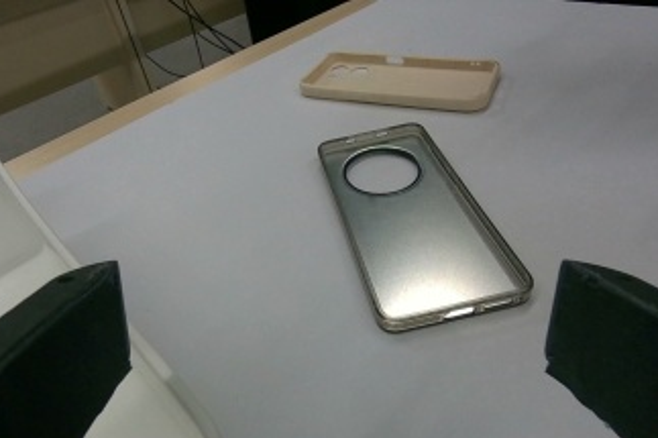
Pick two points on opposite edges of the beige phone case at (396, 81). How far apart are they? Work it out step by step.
Physical size ≈ 17.2 cm
Endpoints: (306, 77), (496, 86)
Size in pixels = √((496 − 306)² + (86 − 77)²) = 190 px
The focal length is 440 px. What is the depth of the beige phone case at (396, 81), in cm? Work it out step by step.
Depth = focal length × physical size ÷ size in pixels = 440 × 17.2 ÷ 190 = 39.8 cm
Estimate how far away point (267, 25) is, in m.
1.494
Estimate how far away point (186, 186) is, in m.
0.336
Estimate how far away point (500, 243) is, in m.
0.250
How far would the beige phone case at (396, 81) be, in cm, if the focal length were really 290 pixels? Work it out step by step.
Depth = focal length × physical size ÷ size in pixels = 290 × 17.2 ÷ 190 = 26.3 cm
